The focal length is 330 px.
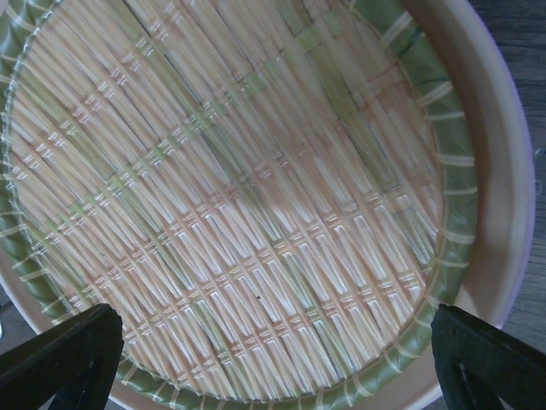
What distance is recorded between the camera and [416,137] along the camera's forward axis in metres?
0.092

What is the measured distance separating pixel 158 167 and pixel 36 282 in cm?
8.0

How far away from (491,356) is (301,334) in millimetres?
70

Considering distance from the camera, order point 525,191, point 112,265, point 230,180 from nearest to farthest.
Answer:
point 525,191 < point 230,180 < point 112,265

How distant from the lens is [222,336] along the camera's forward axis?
5.39 inches

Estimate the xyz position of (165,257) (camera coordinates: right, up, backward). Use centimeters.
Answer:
(-4.3, -2.1, -13.5)

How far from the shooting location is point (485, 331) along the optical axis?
0.074 m

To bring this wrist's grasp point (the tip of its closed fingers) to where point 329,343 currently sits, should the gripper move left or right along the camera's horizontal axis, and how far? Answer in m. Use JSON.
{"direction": "right", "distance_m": 0.020}

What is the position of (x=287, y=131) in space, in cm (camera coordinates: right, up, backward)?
(0.5, 2.4, -10.6)

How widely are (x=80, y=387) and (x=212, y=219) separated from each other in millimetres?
65

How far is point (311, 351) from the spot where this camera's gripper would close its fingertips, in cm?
4.2

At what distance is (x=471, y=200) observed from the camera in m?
0.090

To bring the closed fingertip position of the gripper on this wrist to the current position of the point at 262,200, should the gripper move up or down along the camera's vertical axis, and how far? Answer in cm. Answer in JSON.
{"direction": "up", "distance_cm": 3.6}

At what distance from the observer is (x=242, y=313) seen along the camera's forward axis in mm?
133

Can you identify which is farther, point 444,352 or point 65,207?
point 65,207

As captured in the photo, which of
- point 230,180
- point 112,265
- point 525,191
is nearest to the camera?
point 525,191

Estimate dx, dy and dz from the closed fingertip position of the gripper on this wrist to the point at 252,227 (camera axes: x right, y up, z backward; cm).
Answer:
(-0.9, 2.6, -2.7)

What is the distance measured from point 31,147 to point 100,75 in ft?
0.139

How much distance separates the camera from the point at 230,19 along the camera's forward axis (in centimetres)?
9.6

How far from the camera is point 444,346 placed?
0.088m

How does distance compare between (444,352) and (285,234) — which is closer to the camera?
(444,352)

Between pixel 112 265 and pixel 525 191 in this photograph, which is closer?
pixel 525 191

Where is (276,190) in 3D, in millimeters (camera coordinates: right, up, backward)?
(2, 5, -115)

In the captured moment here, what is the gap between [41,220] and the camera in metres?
0.137

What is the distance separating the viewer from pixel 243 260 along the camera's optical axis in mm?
127

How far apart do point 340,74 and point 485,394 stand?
8.9 cm
